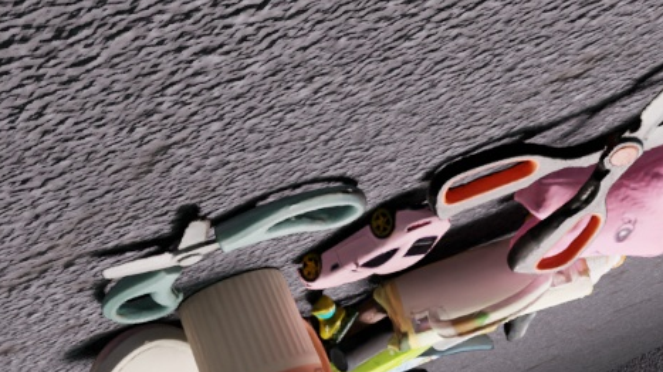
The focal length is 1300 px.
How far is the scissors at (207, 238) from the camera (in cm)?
78.1
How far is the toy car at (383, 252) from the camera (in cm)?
88.8
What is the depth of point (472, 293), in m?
0.993
